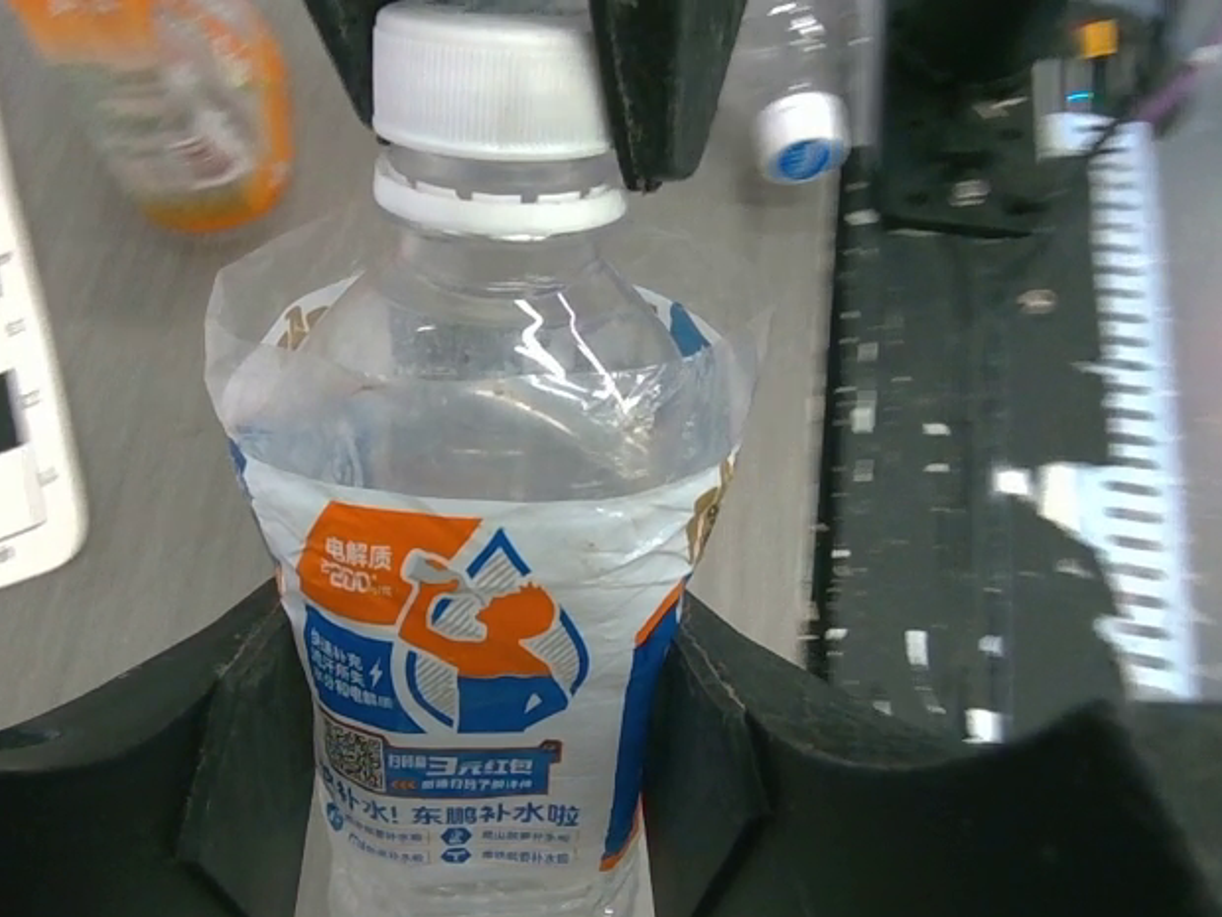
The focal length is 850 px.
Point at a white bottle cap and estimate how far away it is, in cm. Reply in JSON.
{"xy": [799, 137], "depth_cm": 33.6}
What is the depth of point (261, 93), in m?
0.351
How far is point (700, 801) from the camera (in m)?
0.095
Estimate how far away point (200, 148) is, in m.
0.317
